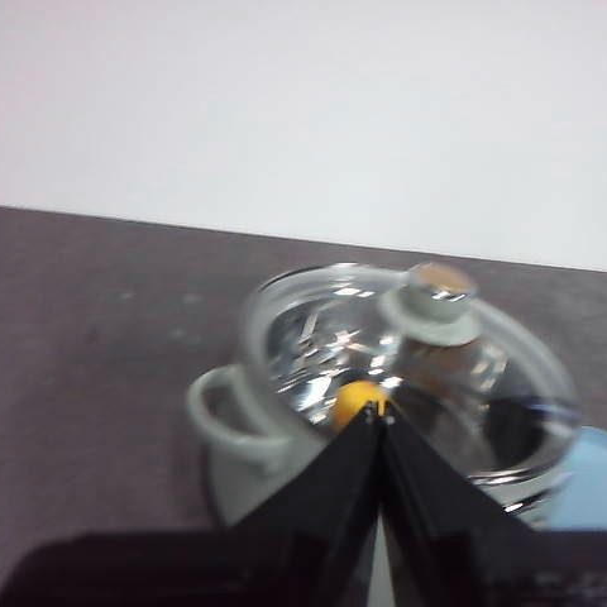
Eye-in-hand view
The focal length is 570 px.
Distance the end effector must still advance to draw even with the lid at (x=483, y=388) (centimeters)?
around 30 centimeters
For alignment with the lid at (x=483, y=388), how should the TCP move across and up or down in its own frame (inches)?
right: 3 inches, down: 6 inches
